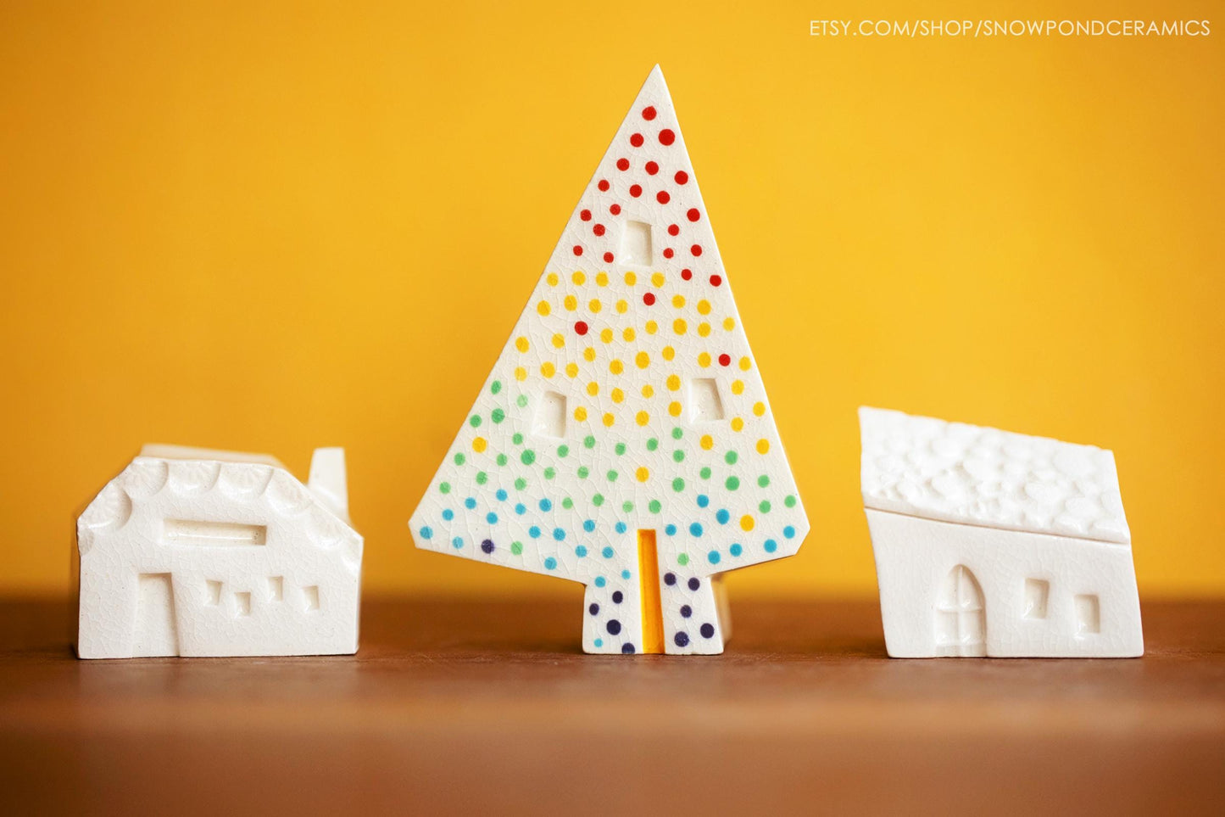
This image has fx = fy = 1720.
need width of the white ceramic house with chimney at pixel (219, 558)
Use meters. around 0.047 m
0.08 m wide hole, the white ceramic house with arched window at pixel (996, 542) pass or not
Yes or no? yes
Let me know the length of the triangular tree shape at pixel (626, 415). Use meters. around 0.099 m
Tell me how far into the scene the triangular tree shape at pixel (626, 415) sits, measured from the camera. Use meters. around 0.294 m
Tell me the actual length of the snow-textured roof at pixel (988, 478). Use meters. around 0.044 m
